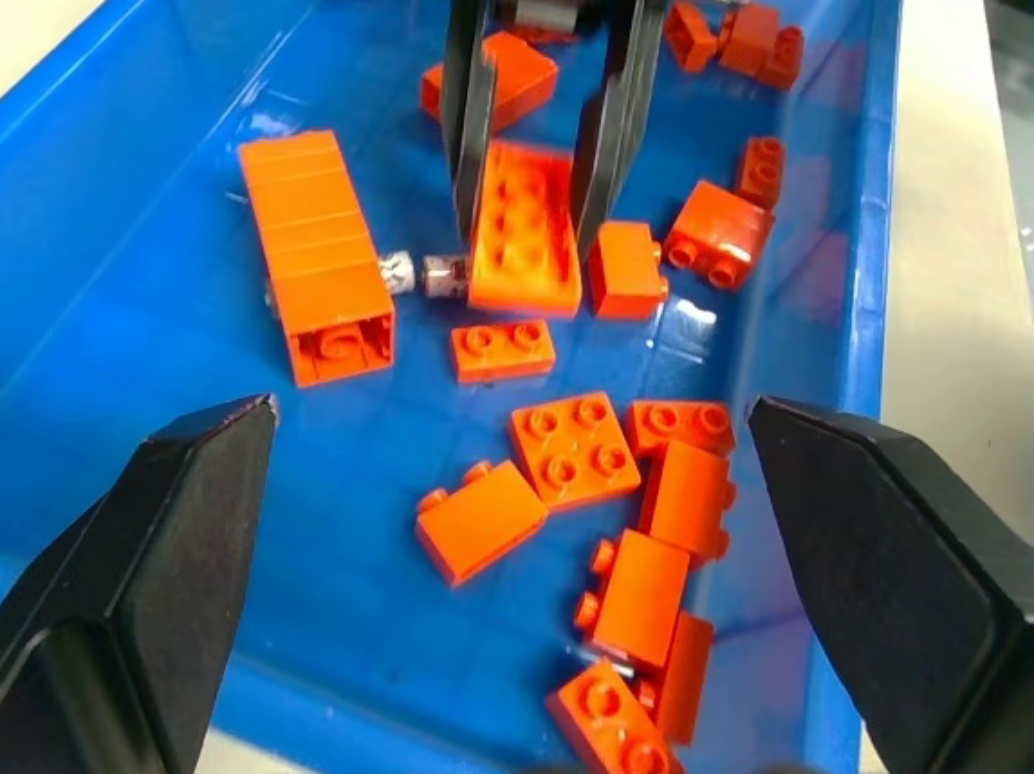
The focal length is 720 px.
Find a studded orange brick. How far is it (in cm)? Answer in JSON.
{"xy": [627, 282], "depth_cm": 20.6}
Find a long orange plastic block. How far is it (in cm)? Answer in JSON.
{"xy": [571, 444], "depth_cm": 18.4}
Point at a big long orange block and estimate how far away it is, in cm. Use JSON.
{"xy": [331, 293], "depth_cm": 18.2}
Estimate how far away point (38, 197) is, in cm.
17.6
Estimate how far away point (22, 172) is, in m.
0.169
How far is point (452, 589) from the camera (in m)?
0.176
